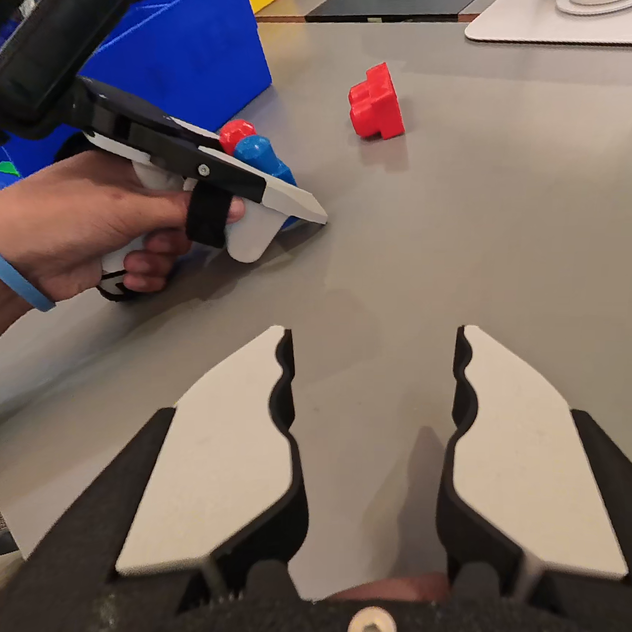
Camera-to-point at 214,505 range? Report lengths in millimetres. Leave out the unit. Answer: 69
Camera-to-point at 349,121 range? Report lengths in millimetres. Leave out the unit. Answer: 396
Camera-to-point at 577,460 range? Report lengths in millimetres. Leave out the unit. Answer: 68
